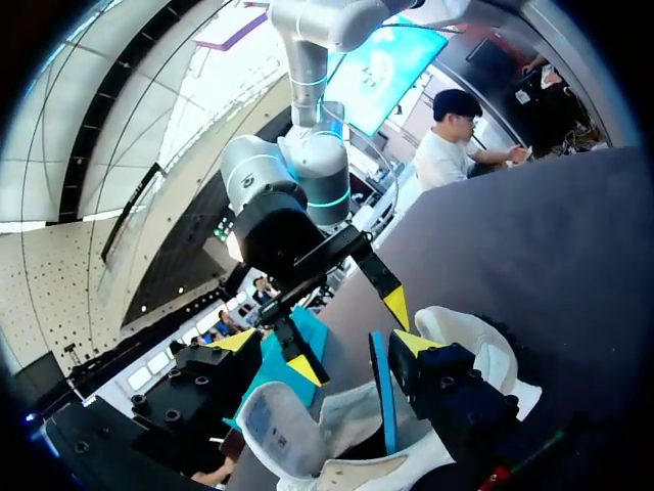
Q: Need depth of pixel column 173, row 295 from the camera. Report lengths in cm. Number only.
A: 610.2
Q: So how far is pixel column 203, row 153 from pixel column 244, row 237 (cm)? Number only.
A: 627.8
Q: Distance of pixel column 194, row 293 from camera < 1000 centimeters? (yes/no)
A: yes
